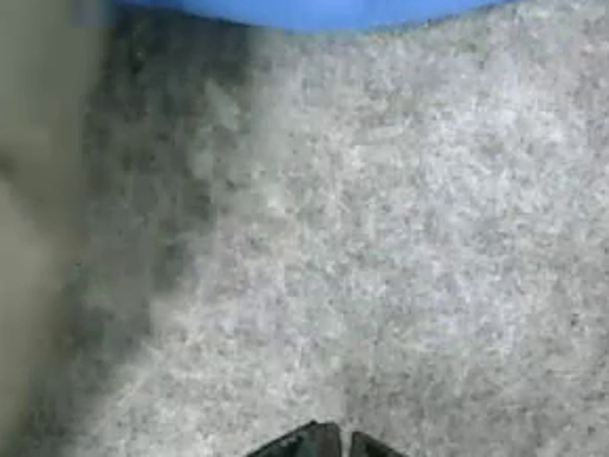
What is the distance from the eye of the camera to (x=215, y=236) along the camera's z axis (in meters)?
0.141

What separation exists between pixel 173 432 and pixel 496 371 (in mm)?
47

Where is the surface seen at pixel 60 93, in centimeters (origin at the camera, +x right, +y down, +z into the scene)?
(-2.9, -1.6, 11.9)

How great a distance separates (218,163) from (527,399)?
2.25 inches

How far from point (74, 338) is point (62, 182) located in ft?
0.097

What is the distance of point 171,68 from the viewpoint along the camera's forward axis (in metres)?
0.146

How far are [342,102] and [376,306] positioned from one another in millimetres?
31

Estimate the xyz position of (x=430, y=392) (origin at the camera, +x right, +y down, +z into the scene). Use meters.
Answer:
(0.018, 0.024, 0.135)

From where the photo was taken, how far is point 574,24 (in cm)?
14.3

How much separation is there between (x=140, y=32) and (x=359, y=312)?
53 mm

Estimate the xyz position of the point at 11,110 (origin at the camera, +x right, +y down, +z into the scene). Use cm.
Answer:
(-3.4, -1.4, 11.6)

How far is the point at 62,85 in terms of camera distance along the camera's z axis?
0.392ft

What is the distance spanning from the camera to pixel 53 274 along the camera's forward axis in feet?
0.394

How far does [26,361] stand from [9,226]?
0.053 feet

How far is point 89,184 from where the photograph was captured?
144 millimetres

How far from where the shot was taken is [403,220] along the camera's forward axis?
5.51 inches

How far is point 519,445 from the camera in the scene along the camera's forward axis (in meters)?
0.133

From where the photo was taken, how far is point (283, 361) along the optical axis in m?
0.138
